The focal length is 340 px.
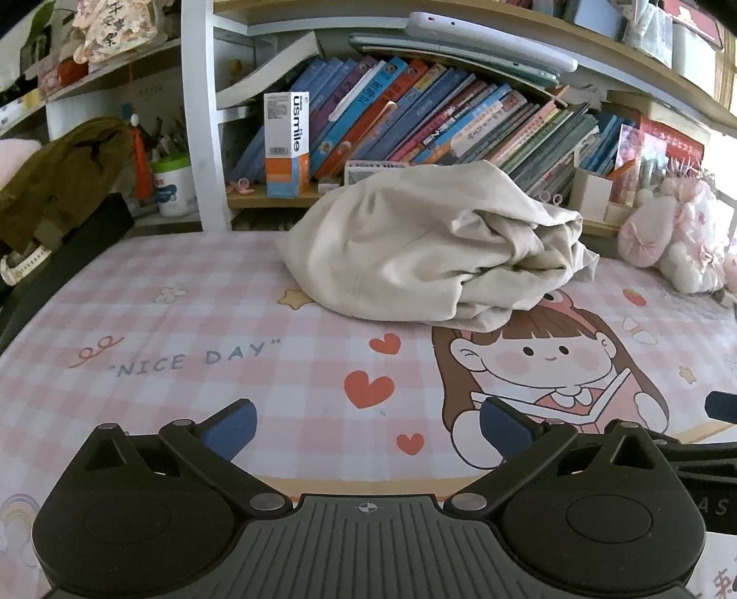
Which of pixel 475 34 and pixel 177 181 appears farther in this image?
pixel 177 181

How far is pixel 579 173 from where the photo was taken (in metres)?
0.422

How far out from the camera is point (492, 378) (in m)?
0.236

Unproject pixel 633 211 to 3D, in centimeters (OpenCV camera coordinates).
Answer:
(40.7, -16.4, 40.0)

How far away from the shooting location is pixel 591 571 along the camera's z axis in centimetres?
3.5

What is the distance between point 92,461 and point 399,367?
0.203m

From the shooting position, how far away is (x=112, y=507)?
4.7cm

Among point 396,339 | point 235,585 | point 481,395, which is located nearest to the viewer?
point 235,585

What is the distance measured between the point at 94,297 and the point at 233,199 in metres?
0.218

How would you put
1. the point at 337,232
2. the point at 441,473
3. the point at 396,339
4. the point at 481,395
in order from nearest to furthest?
1. the point at 441,473
2. the point at 481,395
3. the point at 396,339
4. the point at 337,232

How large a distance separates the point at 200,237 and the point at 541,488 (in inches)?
18.17

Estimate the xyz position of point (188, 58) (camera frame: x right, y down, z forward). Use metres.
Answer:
(-0.233, -0.332, 0.301)

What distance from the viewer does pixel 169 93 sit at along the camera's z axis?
1.554ft

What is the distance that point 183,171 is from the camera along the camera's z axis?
36.8cm

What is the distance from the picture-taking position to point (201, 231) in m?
0.429

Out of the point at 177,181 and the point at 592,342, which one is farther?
the point at 177,181

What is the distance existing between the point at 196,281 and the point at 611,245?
22.80 inches

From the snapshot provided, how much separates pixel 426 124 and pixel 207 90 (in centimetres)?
28.4

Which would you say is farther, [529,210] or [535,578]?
[529,210]

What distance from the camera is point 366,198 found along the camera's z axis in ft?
0.997

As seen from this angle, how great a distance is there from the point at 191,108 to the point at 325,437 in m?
0.416

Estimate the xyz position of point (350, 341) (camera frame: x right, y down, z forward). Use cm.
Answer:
(-1.5, 1.8, 26.1)

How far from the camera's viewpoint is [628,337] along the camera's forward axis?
0.931ft
